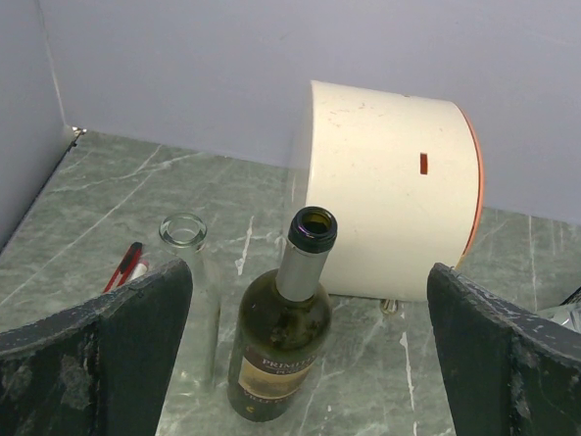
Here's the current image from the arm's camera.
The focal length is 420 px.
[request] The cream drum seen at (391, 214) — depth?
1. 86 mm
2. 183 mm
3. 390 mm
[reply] 3.
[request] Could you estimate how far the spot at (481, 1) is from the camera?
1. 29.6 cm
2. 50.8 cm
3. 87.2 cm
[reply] 2.
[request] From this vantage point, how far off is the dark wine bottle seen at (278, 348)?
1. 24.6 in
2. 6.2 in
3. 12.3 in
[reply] 3.
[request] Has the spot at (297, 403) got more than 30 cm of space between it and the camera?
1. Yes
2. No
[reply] 1.
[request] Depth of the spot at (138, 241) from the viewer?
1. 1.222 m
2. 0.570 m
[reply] 2.
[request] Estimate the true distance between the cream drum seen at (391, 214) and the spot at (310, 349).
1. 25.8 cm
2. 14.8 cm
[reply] 2.
